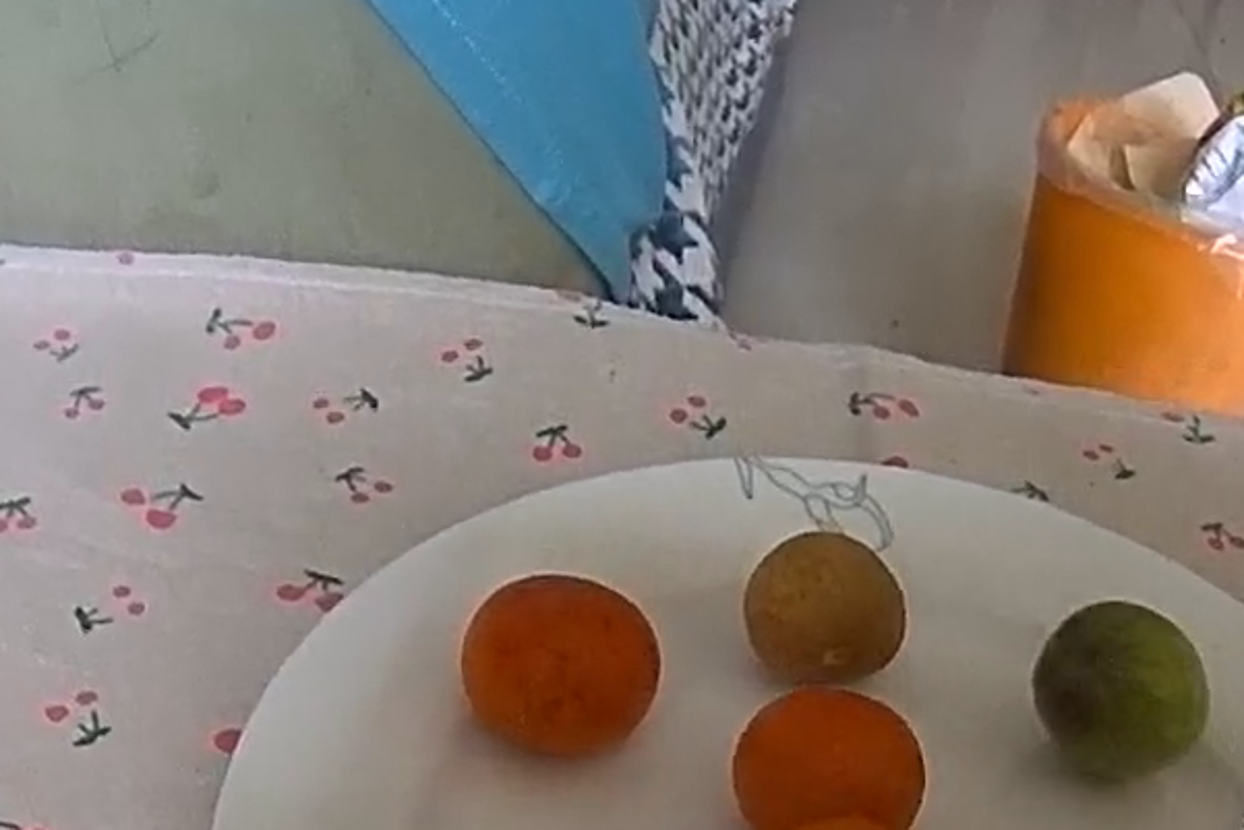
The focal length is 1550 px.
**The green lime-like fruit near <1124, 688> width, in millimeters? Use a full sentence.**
Width-wise, the green lime-like fruit near <1124, 688> comes in at 30 mm.

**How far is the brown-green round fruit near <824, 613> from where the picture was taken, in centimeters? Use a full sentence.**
Measured from the camera, the brown-green round fruit near <824, 613> is 26.8 cm away.

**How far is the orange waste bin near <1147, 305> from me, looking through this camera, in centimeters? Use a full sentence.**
From where the picture was taken, the orange waste bin near <1147, 305> is about 73.4 cm away.

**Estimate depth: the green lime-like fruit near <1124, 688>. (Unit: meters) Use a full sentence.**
The green lime-like fruit near <1124, 688> is at a depth of 0.257 m.

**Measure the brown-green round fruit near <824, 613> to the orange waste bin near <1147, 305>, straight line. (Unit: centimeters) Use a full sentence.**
As the crow flies, the brown-green round fruit near <824, 613> to the orange waste bin near <1147, 305> is 53.0 cm.

